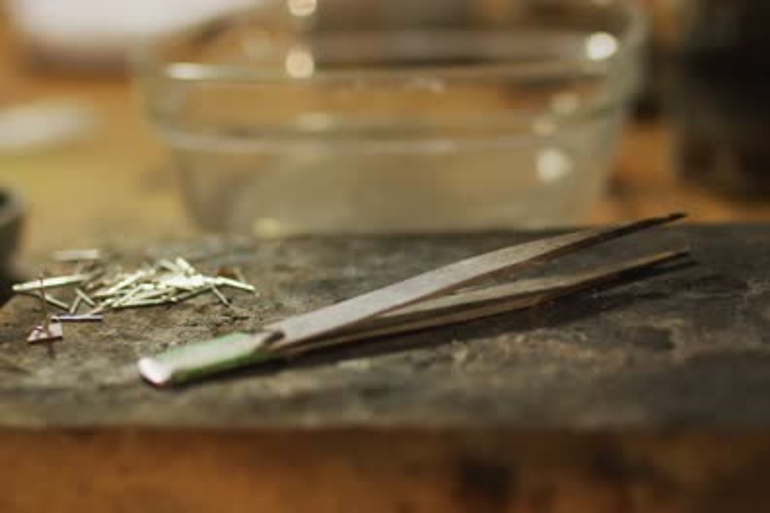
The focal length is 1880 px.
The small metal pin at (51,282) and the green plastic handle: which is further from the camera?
small metal pin
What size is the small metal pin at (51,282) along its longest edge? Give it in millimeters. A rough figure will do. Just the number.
19
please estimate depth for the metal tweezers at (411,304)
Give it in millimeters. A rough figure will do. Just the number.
424
